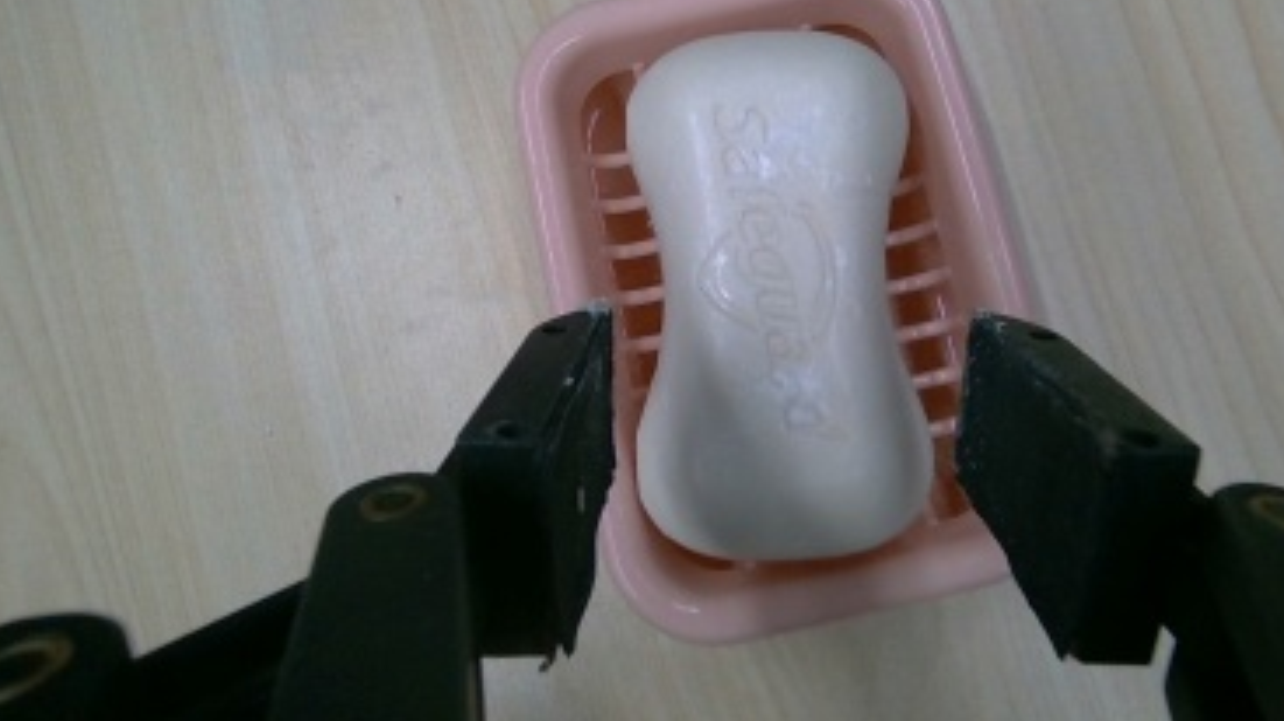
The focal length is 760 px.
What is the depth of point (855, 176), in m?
0.124
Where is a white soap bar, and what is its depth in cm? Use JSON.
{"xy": [781, 435], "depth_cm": 11.9}
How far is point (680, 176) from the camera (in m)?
0.127
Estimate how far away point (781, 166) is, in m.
0.123
